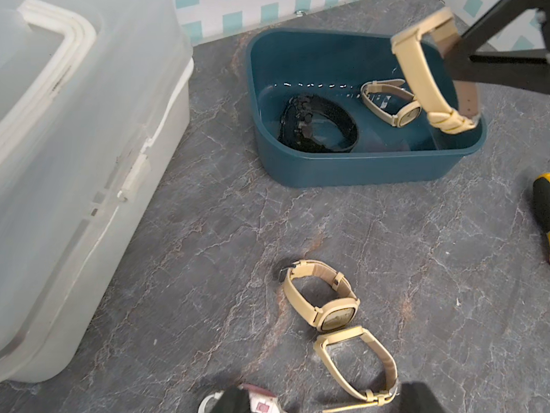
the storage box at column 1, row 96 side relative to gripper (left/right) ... Left.
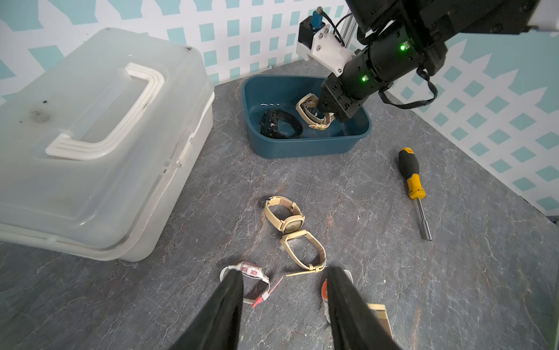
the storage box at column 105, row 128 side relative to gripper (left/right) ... Left.
